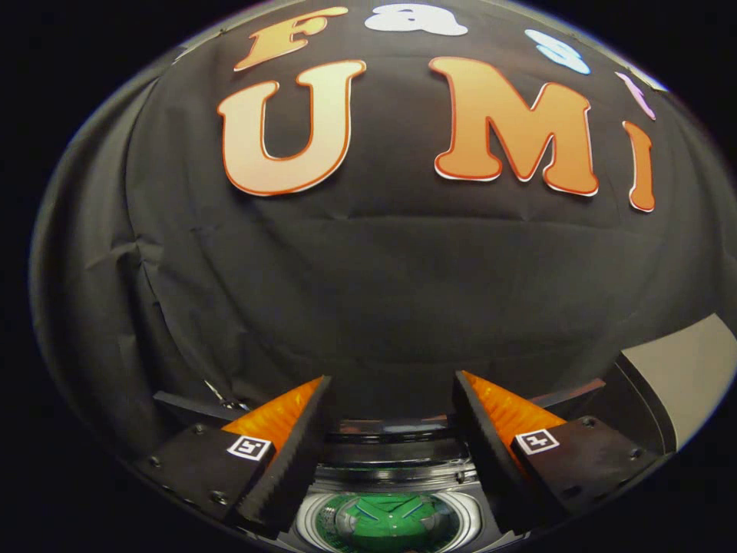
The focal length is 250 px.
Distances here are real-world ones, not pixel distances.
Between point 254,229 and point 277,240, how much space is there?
5.7 cm

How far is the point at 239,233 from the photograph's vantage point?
441mm

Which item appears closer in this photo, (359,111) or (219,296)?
(359,111)

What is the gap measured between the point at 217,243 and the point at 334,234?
27.1cm

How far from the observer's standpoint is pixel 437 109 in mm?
294

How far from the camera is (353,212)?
39.8 centimetres

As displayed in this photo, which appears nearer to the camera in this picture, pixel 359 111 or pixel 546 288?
pixel 359 111

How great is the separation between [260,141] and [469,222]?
0.408 m

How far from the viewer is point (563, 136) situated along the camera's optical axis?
0.860 ft

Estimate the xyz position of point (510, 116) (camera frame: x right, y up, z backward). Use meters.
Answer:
(0.227, 0.312, -0.271)

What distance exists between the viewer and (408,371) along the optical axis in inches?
21.12

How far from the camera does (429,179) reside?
35.6 cm

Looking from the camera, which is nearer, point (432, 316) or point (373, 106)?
point (373, 106)

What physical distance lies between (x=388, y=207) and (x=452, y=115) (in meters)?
0.215

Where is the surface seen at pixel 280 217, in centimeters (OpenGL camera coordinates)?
(-16.0, 12.1, -41.6)

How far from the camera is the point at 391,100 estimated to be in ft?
0.971

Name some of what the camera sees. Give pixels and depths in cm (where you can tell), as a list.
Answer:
- black cloth booth wall (385,293): 45.9 cm
- pale flat panel (685,368)
- green garment (389,518)

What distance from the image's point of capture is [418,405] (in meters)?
0.586
